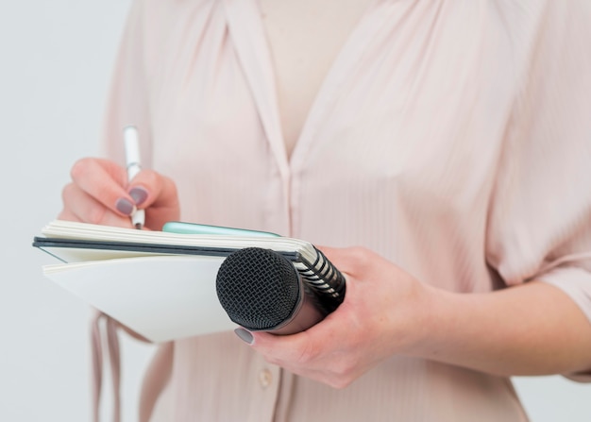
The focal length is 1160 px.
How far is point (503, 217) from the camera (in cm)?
92.8
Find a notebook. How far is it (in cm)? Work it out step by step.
Pixel: (163, 274)
Opposite edges: (44, 268), (342, 282)
Size in the image = sqrt((342 - 44)**2 + (282 - 268)**2) = 298 px
True size ~ 18.2 cm
Depth = focal length * true size / size in the image = 1160 * 18.2 / 298 = 70.8 cm
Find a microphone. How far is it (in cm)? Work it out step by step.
Pixel: (273, 293)
Opposite edges: (216, 278), (335, 308)
Size in the image = sqrt((335 - 216)**2 + (308 - 278)**2) = 123 px
True size ~ 6.6 cm
Depth = focal length * true size / size in the image = 1160 * 6.6 / 123 = 62.2 cm
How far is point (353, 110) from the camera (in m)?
0.909
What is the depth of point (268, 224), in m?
0.923
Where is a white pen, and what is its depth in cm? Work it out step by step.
Pixel: (133, 167)
Opposite edges: (129, 126), (139, 227)
Size in the image = sqrt((139 - 129)**2 + (227 - 126)**2) = 101 px
True size ~ 7.9 cm
Depth = focal length * true size / size in the image = 1160 * 7.9 / 101 = 90.7 cm
